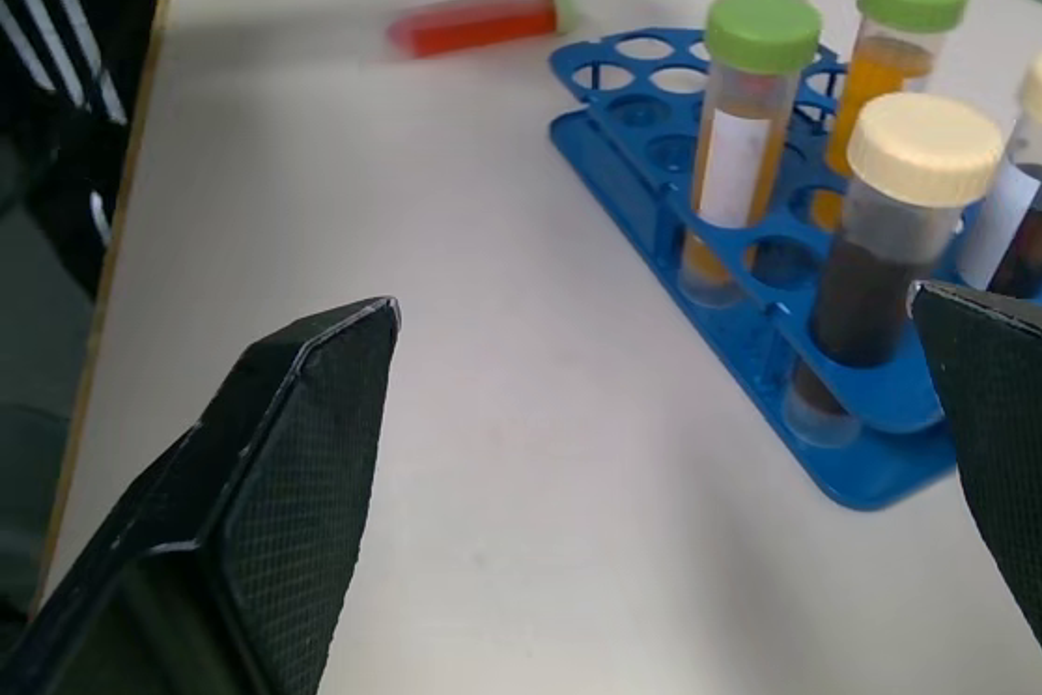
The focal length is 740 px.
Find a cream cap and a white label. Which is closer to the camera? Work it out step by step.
Cream cap: at (923, 148), depth ≈ 17.3 cm
White label: at (736, 139), depth ≈ 23.9 cm
Depths: 17.3 < 23.9
Closer to the camera: cream cap
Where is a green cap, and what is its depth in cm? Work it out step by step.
Location: (760, 30)
Endpoints: (706, 32), (818, 32)
Apparent span = 818 - 706 = 112 px
True span ≈ 3.3 cm
Depth = focal length × true span / apparent span = 740 × 3.3 / 112 = 21.8 cm
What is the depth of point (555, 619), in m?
0.206
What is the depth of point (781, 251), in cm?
26.2
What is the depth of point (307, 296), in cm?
29.9
